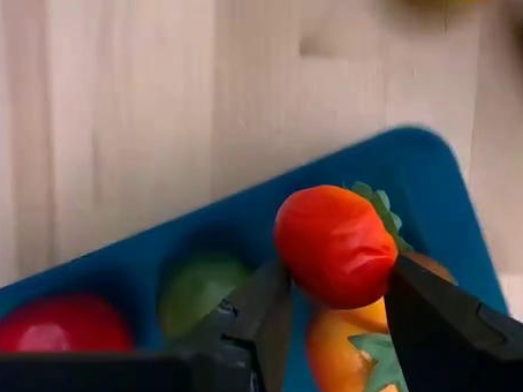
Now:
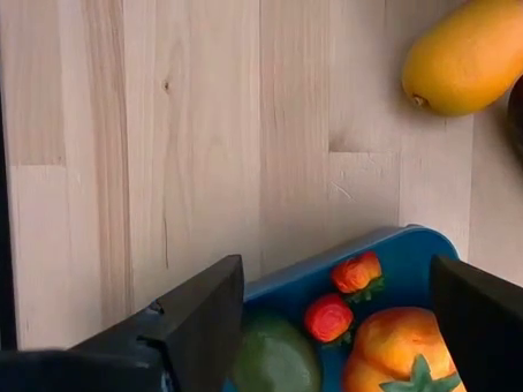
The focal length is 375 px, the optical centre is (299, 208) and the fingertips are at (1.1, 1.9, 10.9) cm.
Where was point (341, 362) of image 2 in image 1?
[308, 314]
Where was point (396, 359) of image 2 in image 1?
[373, 307]
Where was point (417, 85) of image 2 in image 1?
out of view
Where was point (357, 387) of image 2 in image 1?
[323, 341]
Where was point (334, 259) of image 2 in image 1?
[302, 165]
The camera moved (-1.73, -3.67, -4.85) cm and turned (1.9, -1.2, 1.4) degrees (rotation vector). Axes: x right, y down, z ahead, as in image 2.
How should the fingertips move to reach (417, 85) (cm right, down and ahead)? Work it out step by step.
Same point in image 1: out of view, so can't triangulate
Estimated depth ≈ 20.9 cm
Right of the camera = (x - centre x) * depth / focal length = (417 - 299) * 20.9 / 375 = 6.6 cm
Down from the camera = (y - centre y) * depth / focal length = (85 - 208) * 20.9 / 375 = -6.9 cm
From the fingertips = (right, down, depth) - fingertips = (6.6, -6.9, 20.9) - (1.1, 1.9, 10.9) = (5.5, -8.8, 10.0) cm
Between the fingers? no
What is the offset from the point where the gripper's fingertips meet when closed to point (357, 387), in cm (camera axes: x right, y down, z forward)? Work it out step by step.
Same point in image 1: (323, 341)
Lens distortion: small
With the camera's turn undone = (323, 341) rotated by (-1.9, 1.2, -1.4) degrees = (335, 355)
Disparity in y = 355 - 387 = -32 px
Pixels from centre = 355 - 208 = 147 px
Depth = (focal length * move down - pixels from centre * move ahead) / disparity = (375 * (-3.67) - 147 * (-4.85)) / (-32) = (-1376.25 - (-712.95)) / (-32) = -663.3 / (-32) = 20.7 cm
Right of the camera = (x - centre x) * depth / focal length = (357 - 299) * 20.7 / 375 = 3.2 cm
Down from the camera = (y - centre y) * depth / focal length = (387 - 208) * 20.7 / 375 = 9.9 cm
From the fingertips = (right, down, depth) - fingertips = (3.2, 9.9, 20.7) - (1.1, 1.9, 10.9) = (2.1, 8.0, 9.8) cm
Between the fingers? no
